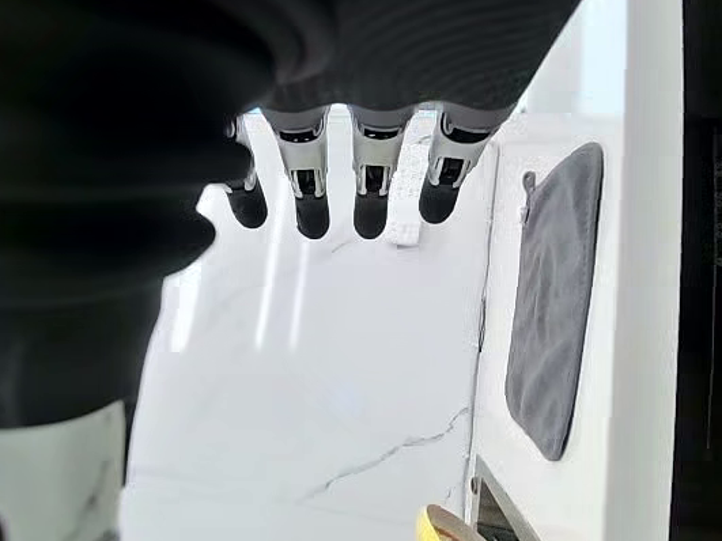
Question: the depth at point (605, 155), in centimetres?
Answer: 33.6 centimetres.

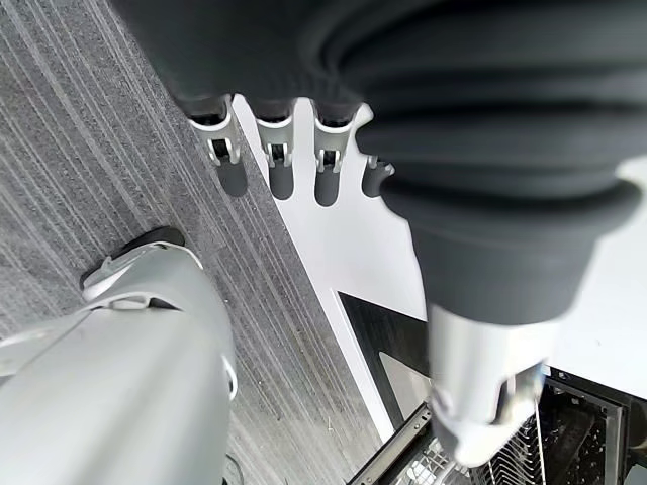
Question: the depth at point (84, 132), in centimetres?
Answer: 53.7 centimetres.

